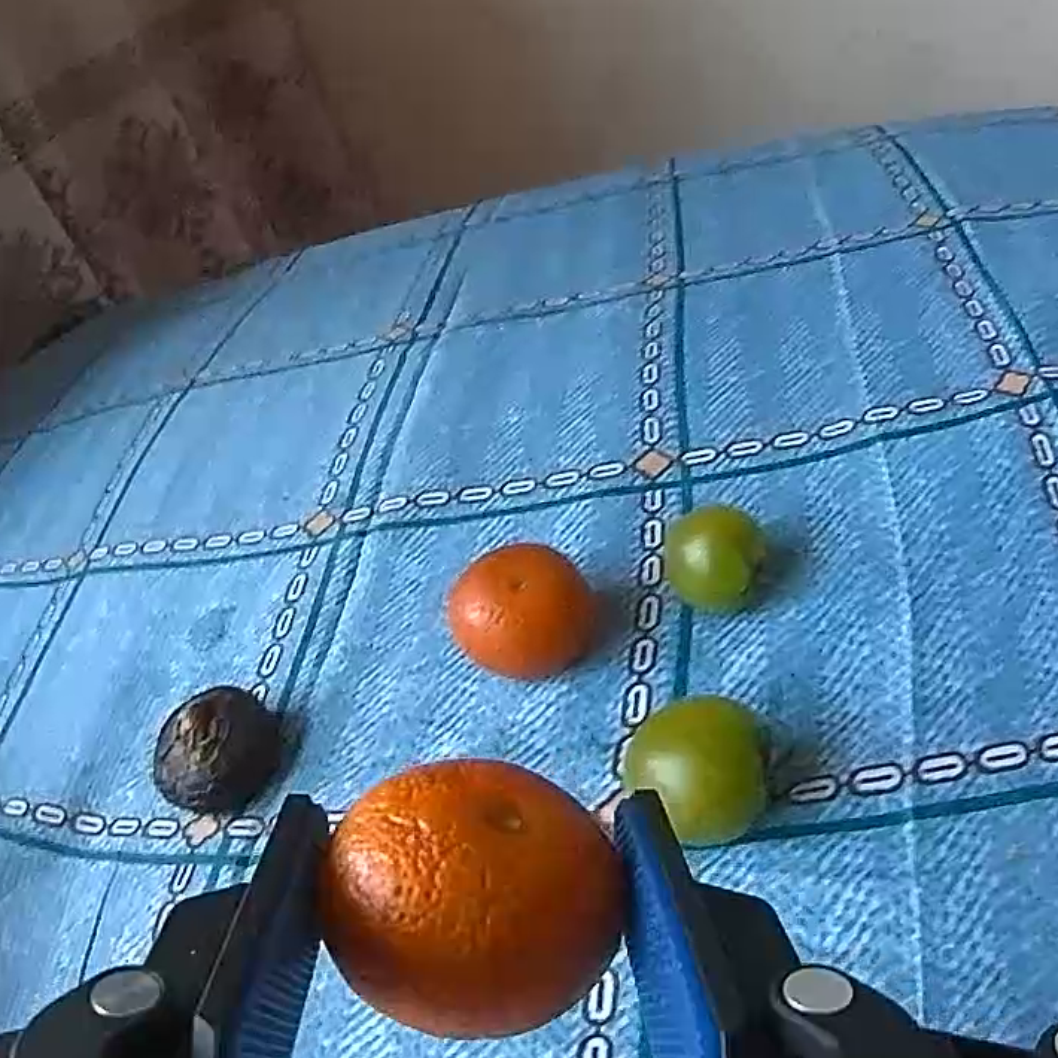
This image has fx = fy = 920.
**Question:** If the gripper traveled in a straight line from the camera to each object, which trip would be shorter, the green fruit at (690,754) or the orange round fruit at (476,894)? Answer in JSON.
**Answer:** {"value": "the orange round fruit"}

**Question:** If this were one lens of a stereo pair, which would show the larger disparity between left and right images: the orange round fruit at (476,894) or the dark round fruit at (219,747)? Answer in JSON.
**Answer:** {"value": "the orange round fruit"}

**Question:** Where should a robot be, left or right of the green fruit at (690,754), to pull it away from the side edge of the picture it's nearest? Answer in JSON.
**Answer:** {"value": "left"}

